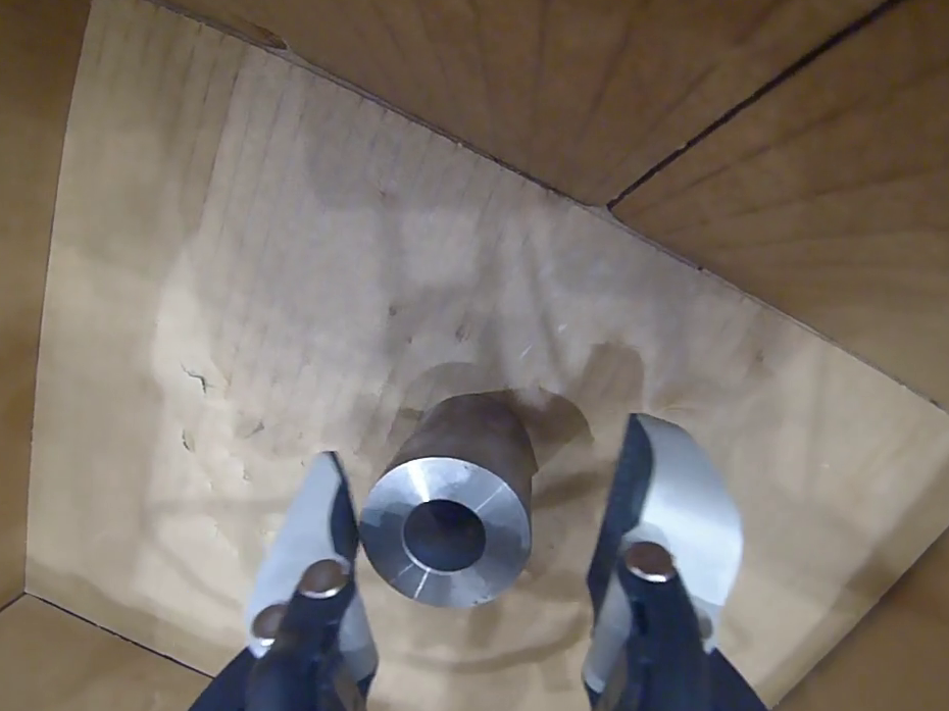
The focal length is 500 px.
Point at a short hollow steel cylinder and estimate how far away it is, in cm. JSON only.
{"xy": [445, 532], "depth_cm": 10.8}
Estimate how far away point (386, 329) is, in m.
0.14
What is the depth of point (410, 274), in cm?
13.6
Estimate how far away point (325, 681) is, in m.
0.07
